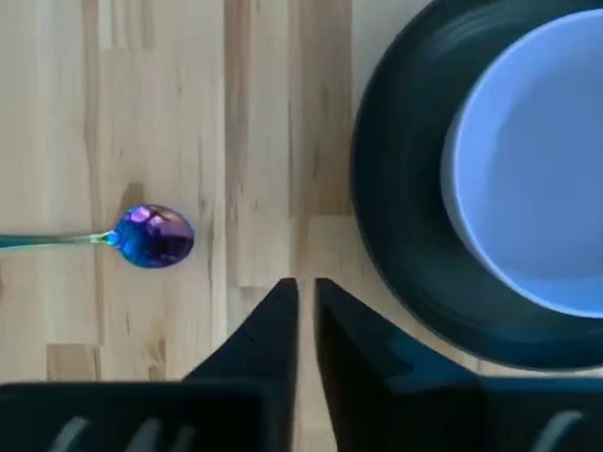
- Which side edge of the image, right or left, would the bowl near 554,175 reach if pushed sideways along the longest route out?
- left
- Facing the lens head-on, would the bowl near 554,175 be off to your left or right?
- left
